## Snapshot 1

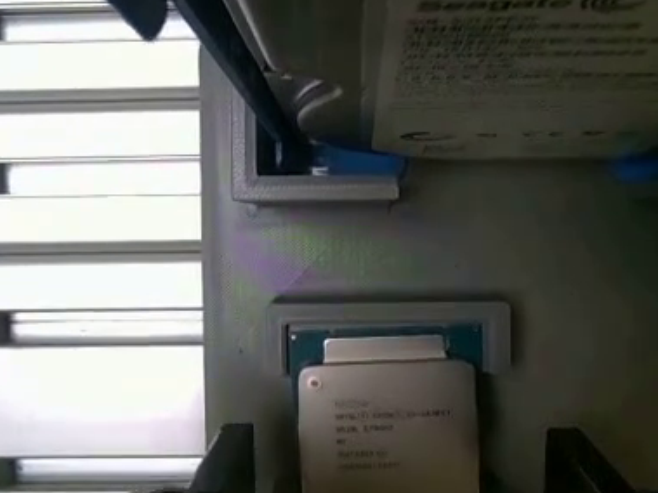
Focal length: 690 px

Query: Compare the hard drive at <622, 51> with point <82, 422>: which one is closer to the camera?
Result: Of the hard drive at <622, 51> and point <82, 422>, the one in front from the camera's view is the hard drive at <622, 51>.
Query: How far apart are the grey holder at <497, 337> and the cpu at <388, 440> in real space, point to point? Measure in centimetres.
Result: Between the grey holder at <497, 337> and the cpu at <388, 440>, the distance is 3.5 centimetres.
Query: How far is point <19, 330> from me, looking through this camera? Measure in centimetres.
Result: Measured from the camera, point <19, 330> is 18.6 centimetres away.
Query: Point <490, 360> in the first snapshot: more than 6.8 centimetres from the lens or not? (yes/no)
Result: Yes.
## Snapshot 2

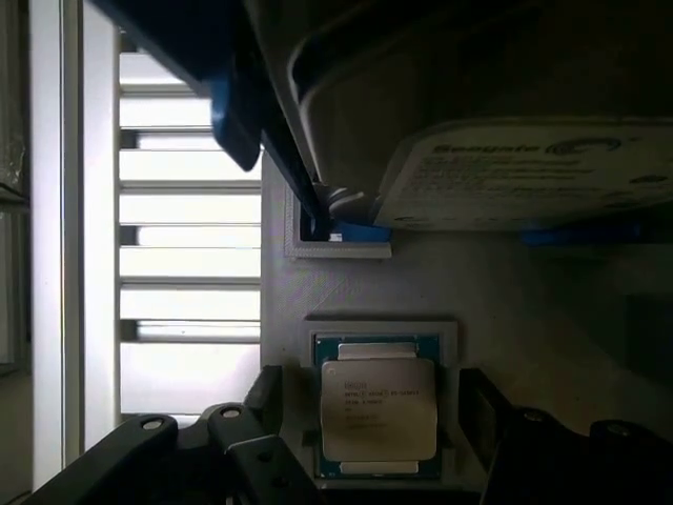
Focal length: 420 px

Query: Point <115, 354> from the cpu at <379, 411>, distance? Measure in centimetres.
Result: Between point <115, 354> and the cpu at <379, 411>, the distance is 11.3 centimetres.
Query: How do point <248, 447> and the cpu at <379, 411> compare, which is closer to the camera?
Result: Comparing point <248, 447> and the cpu at <379, 411>, the smaller distance from the camera belongs to point <248, 447>.
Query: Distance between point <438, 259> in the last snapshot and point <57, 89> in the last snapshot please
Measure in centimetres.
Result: The segment joining point <438, 259> in the last snapshot and point <57, 89> in the last snapshot has a length of 17.2 centimetres.
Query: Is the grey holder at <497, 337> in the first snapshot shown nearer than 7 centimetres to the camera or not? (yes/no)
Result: No.
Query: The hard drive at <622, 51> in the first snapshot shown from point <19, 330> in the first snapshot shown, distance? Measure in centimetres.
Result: The hard drive at <622, 51> in the first snapshot shown and point <19, 330> in the first snapshot shown are 16.8 centimetres apart.
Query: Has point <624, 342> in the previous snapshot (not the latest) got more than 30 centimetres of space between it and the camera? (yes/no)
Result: No.
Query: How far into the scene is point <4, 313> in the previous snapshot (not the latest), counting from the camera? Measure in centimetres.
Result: Seen from the camera, point <4, 313> in the previous snapshot (not the latest) lies at a depth of 18.5 centimetres.
